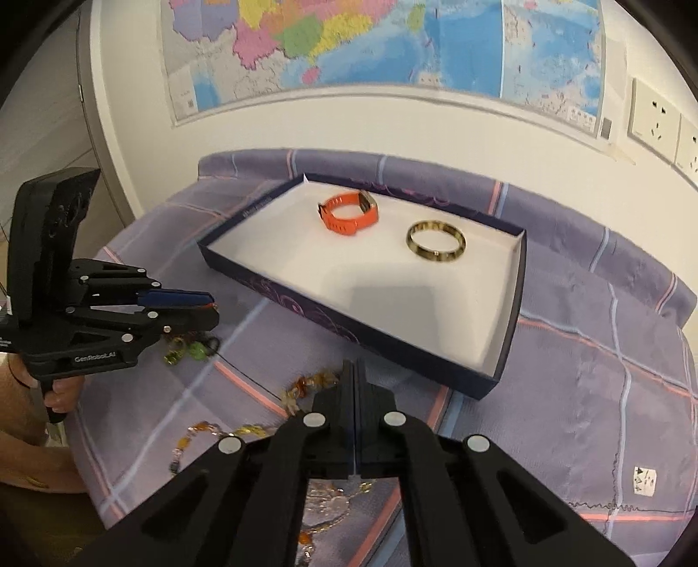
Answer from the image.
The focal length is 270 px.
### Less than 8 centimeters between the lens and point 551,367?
no

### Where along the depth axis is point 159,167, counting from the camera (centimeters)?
69.8 centimeters

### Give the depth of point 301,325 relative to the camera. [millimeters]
206 millimeters

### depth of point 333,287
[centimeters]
23.0 centimeters

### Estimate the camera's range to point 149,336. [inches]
5.0 inches

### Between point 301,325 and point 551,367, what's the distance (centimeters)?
20.2 centimeters

